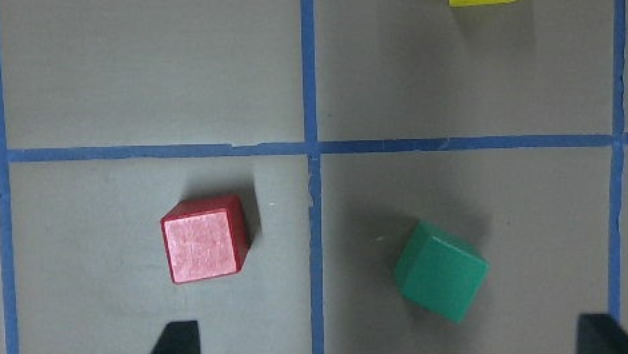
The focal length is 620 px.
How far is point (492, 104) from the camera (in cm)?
48.5
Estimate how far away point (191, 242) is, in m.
0.439
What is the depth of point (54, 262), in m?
0.484
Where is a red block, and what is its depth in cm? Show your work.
Pixel: (206, 237)
Opposite edges: (166, 245), (246, 230)
Size in pixels = sqrt((246 - 166)**2 + (245 - 230)**2) = 81 px
Actual size ~ 6.0 cm
Depth = focal length * actual size / size in pixels = 620 * 6.0 / 81 = 45.9 cm
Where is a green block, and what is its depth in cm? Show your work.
Pixel: (440, 273)
Opposite edges: (401, 253), (476, 291)
Size in pixels = sqrt((476 - 401)**2 + (291 - 253)**2) = 84 px
Actual size ~ 6.0 cm
Depth = focal length * actual size / size in pixels = 620 * 6.0 / 84 = 44.3 cm
